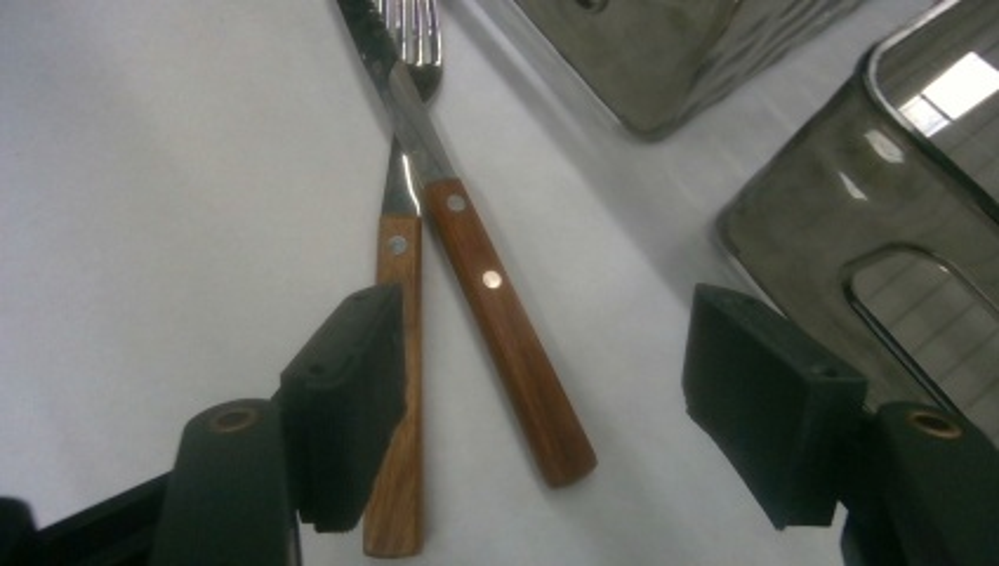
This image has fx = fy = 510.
> What's the overall length of the wooden handle near (543, 406)? No need to be exact. Reply in plain English.
Somewhere around 98 millimetres.
